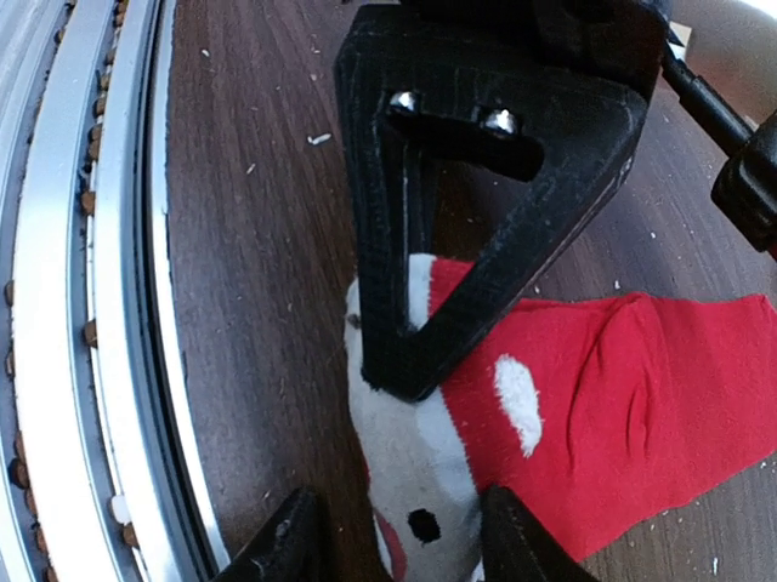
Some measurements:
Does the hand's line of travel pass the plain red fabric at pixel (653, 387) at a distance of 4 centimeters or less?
no
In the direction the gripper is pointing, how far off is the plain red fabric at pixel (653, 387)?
0.041 meters
